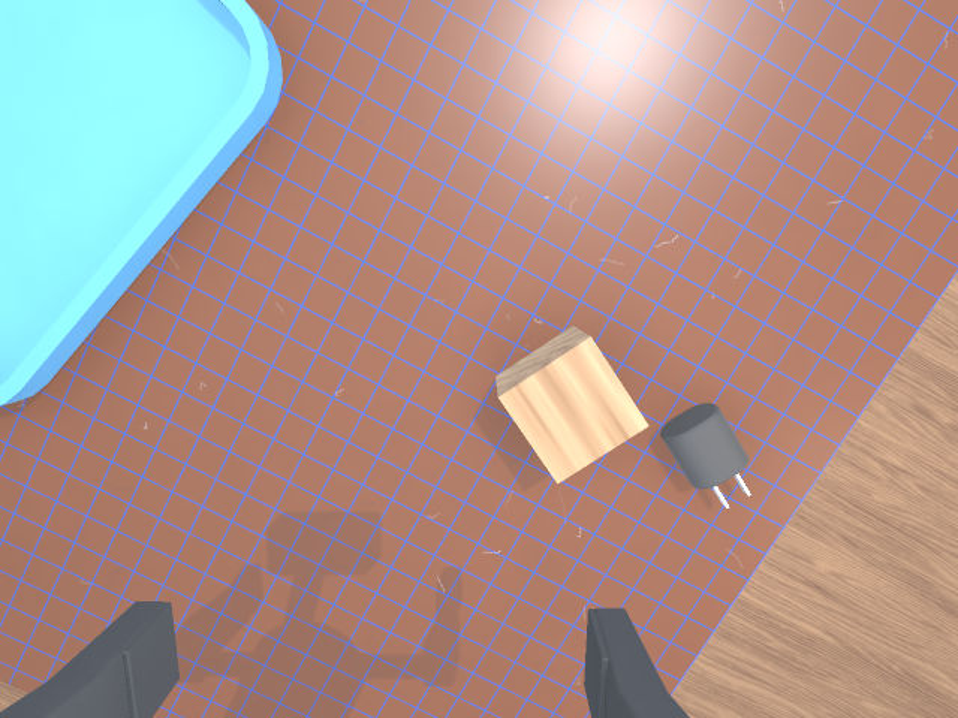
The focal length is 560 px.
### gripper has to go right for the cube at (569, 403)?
yes

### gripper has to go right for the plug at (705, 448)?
yes

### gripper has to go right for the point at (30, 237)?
no

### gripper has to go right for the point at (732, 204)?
yes

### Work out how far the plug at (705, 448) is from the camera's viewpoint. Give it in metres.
0.277

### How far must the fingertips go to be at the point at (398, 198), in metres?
0.213

